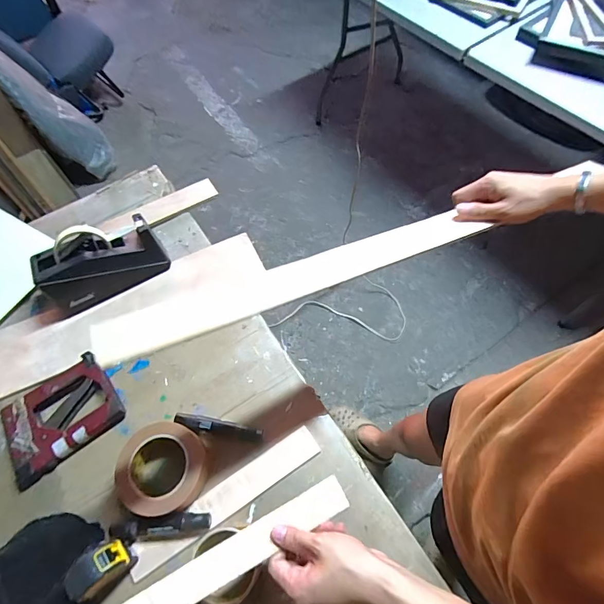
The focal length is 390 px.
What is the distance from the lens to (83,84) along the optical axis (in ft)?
7.411

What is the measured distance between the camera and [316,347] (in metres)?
1.469

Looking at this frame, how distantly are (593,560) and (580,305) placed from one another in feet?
4.262

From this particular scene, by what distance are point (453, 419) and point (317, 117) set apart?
5.894 ft

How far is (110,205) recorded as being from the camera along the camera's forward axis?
81.9cm

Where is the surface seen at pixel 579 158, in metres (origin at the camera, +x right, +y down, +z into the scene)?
(1.329, -0.690, 1.882)

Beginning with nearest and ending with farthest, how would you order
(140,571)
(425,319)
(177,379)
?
(140,571), (177,379), (425,319)

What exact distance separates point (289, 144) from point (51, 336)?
5.188 ft

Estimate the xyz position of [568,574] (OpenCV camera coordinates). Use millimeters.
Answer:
(225, 231, 331)

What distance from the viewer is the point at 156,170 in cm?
86.0

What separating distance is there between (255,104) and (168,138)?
1.656 ft

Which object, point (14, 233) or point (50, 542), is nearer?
point (50, 542)

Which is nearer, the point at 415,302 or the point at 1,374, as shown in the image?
the point at 1,374

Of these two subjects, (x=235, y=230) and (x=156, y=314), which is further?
(x=235, y=230)

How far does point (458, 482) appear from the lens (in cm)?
51.4

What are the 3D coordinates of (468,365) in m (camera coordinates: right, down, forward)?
(0.602, 0.229, 1.413)

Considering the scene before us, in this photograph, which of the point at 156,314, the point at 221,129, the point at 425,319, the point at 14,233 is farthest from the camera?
the point at 221,129

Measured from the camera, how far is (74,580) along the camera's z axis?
0.460 meters

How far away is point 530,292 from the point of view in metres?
1.530

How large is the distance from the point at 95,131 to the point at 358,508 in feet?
6.466

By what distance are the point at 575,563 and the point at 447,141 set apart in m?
1.764

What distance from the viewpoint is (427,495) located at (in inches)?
46.23

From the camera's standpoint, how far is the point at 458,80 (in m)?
2.023
